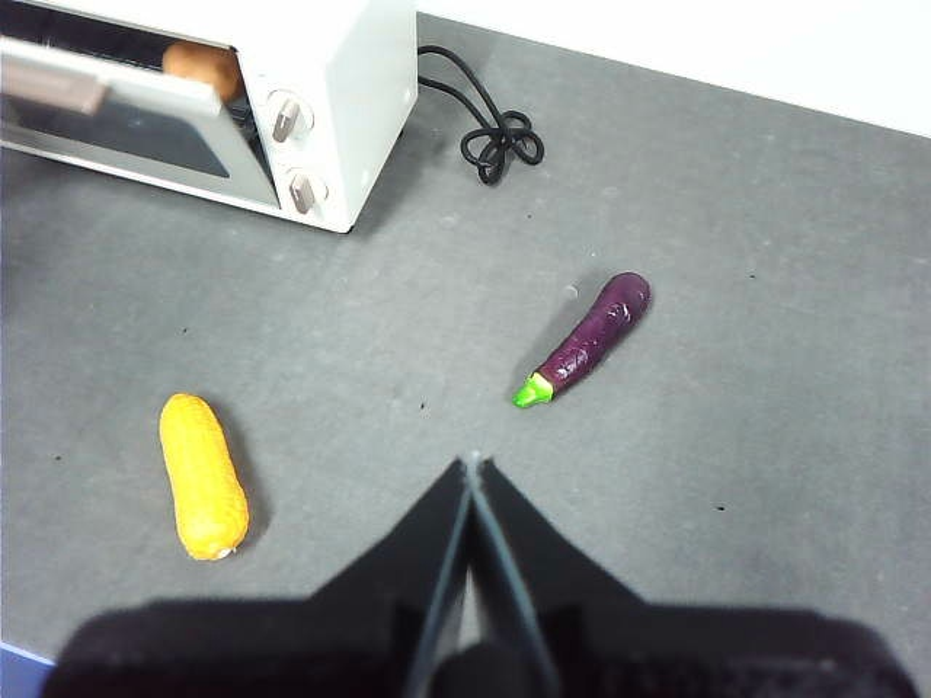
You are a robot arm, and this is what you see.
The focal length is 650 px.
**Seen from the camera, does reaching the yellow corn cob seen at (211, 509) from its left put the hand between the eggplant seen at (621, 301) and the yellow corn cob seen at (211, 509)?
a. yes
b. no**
b

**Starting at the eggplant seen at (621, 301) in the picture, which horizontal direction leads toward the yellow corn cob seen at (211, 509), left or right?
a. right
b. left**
b

